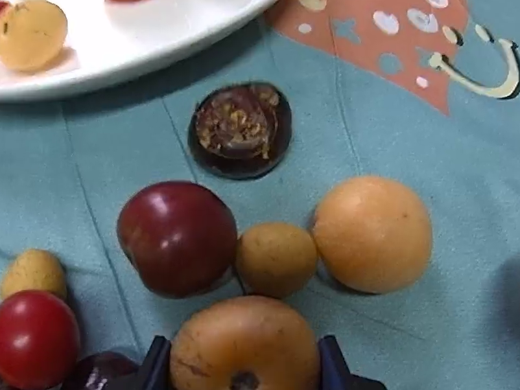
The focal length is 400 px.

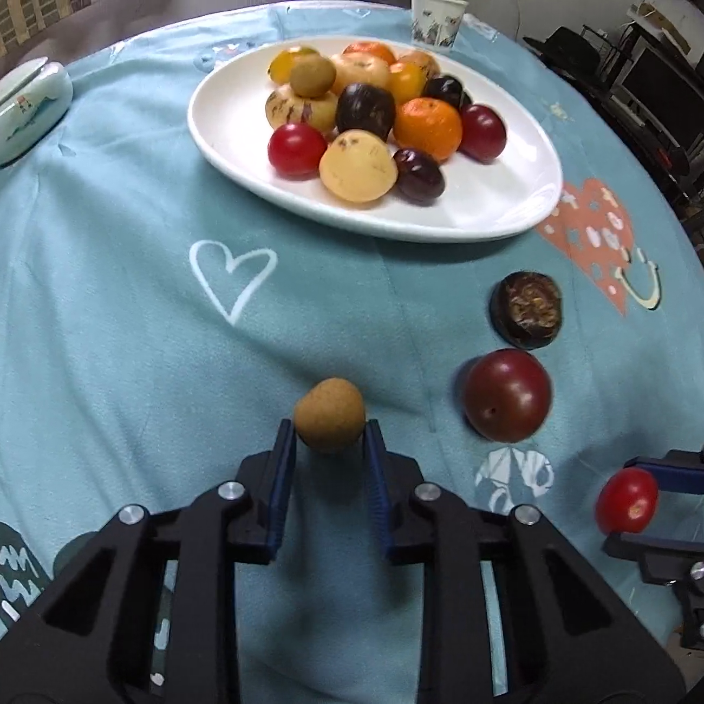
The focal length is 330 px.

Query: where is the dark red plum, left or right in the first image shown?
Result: Left
